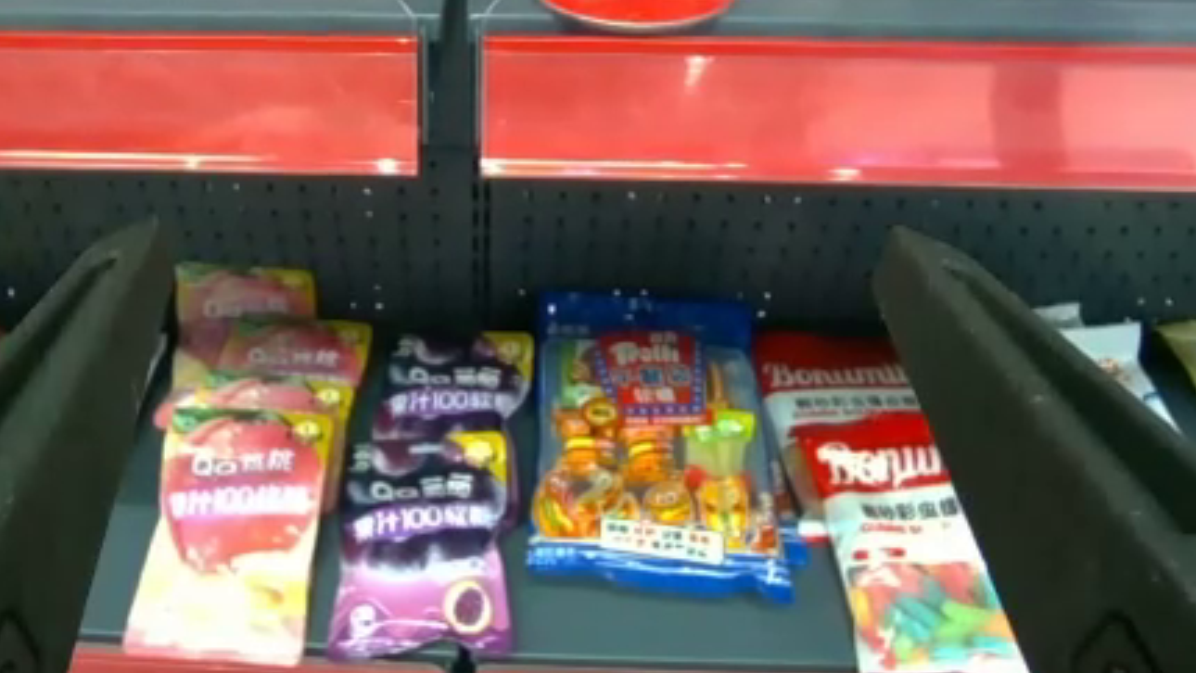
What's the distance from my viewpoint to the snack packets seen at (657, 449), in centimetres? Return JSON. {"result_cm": 60.7}
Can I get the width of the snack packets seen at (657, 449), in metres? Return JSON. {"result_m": 0.151}
